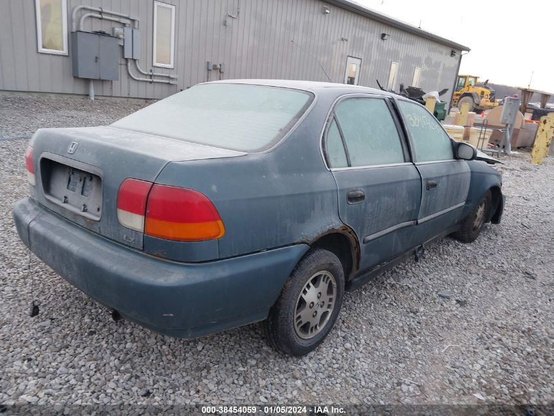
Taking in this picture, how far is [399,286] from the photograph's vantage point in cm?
361

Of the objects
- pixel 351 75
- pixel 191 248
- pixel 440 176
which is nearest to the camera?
pixel 191 248

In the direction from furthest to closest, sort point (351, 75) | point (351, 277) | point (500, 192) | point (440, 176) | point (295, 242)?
1. point (351, 75)
2. point (500, 192)
3. point (440, 176)
4. point (351, 277)
5. point (295, 242)

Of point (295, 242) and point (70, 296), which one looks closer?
point (295, 242)

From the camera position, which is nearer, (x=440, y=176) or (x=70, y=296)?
(x=70, y=296)

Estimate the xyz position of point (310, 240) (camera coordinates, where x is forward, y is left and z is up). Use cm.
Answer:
(230, -18, -17)

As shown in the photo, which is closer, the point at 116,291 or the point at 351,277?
the point at 116,291

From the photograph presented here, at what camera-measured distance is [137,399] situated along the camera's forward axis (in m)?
2.09

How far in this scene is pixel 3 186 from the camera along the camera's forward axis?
4728mm

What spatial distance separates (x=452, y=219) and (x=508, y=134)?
1043 cm

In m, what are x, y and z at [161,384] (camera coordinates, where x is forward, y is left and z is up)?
(2.21, 0.60, -0.92)

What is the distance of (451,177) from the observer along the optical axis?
3800 millimetres

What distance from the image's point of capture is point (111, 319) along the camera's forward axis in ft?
8.76

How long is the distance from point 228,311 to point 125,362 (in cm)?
78

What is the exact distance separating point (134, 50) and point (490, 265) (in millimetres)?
9418

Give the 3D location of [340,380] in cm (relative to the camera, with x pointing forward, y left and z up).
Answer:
(240, -36, -98)

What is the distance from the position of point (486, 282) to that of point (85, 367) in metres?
3.36

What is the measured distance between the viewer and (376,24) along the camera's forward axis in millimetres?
17613

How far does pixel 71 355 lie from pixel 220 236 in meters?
1.19

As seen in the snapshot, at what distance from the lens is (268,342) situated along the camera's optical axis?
2457 millimetres

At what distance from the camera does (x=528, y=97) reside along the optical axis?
1834cm

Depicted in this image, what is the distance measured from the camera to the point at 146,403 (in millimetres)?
2076

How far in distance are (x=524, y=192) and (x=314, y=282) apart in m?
7.08
